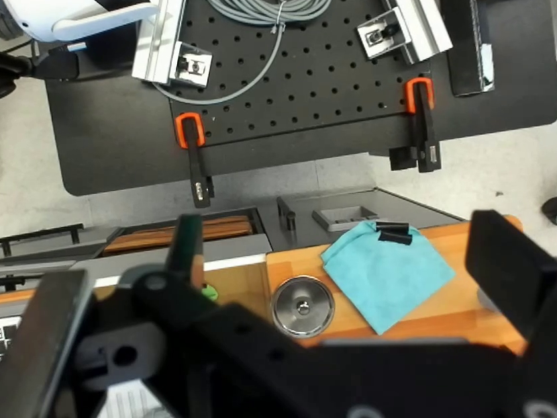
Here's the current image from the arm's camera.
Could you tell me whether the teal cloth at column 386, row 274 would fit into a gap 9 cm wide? no
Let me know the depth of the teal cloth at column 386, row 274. 74.3 cm
